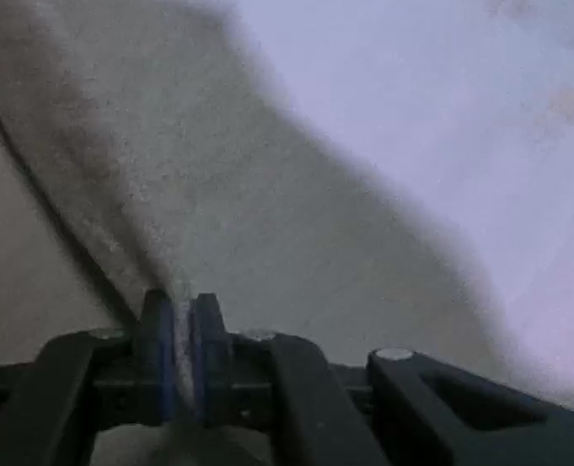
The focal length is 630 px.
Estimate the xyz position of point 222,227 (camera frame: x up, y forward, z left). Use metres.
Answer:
(0.002, 0.233, 0.024)

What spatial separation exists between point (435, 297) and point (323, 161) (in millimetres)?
78

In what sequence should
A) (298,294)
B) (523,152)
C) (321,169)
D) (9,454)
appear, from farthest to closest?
(523,152) > (321,169) > (298,294) > (9,454)

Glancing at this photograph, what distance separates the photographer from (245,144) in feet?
0.863

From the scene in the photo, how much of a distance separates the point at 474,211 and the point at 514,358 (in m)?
0.098

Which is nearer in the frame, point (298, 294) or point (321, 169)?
point (298, 294)

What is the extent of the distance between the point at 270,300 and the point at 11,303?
90mm

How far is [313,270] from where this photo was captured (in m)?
0.241

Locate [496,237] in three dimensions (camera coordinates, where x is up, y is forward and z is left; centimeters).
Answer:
(-0.5, 36.7, -12.7)

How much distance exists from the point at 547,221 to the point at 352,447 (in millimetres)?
378

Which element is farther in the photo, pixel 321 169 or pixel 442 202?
pixel 442 202

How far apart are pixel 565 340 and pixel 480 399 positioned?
29.2 cm

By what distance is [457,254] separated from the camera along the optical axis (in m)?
0.333

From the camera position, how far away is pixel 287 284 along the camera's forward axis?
232 mm

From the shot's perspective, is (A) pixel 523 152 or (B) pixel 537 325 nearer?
(B) pixel 537 325

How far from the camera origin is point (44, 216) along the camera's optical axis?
7.56 inches

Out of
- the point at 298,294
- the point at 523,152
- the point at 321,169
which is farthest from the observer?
the point at 523,152

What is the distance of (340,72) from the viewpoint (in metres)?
0.390

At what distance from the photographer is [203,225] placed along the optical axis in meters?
0.229

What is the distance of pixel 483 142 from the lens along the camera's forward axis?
1.394 feet

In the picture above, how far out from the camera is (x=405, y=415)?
82mm

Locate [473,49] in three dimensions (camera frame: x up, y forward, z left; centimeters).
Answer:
(15.4, 51.6, -16.5)

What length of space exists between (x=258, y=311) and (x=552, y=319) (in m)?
0.212
